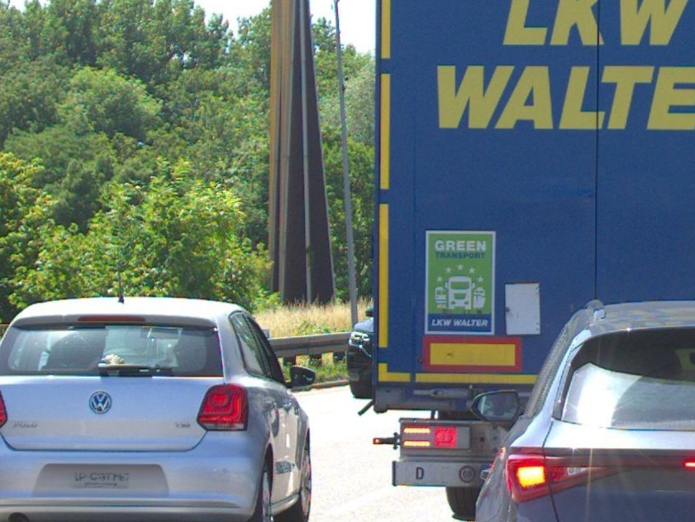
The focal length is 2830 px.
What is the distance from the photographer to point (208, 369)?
15720 mm

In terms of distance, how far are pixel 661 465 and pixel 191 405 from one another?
643 centimetres

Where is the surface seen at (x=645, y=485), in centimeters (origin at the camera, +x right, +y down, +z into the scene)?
(90, 68, 857)

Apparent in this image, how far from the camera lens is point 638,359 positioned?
9069mm

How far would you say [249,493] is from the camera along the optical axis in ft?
48.7

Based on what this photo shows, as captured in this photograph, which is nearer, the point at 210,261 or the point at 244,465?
the point at 244,465

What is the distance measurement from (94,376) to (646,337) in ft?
20.5

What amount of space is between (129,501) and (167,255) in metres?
33.8

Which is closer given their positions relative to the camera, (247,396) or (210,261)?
(247,396)

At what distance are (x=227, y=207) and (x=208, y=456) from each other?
35.6 metres

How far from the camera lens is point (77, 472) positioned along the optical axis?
48.1 feet

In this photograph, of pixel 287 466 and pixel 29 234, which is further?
pixel 29 234

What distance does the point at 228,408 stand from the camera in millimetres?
14798

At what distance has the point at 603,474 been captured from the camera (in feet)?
28.3

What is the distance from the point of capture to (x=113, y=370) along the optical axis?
48.0 ft

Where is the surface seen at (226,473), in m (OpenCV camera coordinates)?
(-0.63, 1.09, 14.65)

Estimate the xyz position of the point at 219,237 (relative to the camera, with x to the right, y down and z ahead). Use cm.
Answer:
(-222, -40, 4916)

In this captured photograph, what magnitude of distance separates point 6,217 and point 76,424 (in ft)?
118

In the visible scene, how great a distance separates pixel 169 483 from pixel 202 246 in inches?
1363

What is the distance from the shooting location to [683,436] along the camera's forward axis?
28.1 ft

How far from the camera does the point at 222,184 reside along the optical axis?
50.6 meters
